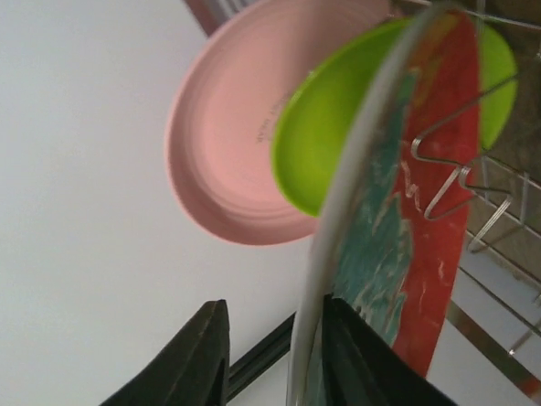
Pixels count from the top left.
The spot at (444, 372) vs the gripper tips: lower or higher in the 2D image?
lower

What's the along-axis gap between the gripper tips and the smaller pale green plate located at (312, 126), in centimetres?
12.2 centimetres

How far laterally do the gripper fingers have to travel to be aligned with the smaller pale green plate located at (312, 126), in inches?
0.8 inches to the right

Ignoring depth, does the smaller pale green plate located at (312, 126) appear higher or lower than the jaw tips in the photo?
higher

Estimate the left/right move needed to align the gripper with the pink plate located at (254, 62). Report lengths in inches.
0.5 inches to the left

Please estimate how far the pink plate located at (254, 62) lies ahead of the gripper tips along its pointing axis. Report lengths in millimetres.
146 millimetres

